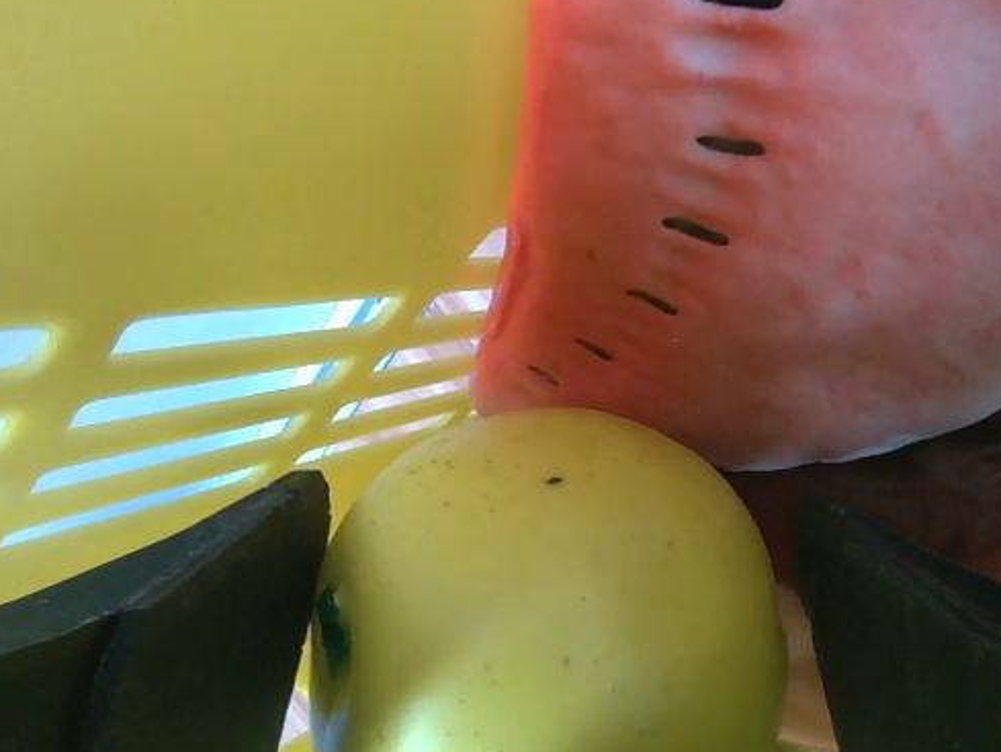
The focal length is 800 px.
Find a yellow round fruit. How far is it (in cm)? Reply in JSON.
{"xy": [549, 648], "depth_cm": 10.1}
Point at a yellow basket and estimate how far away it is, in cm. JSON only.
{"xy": [205, 140], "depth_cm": 8.1}
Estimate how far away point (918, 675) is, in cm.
9.8
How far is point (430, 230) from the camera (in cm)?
11.6
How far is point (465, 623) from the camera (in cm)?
10.3
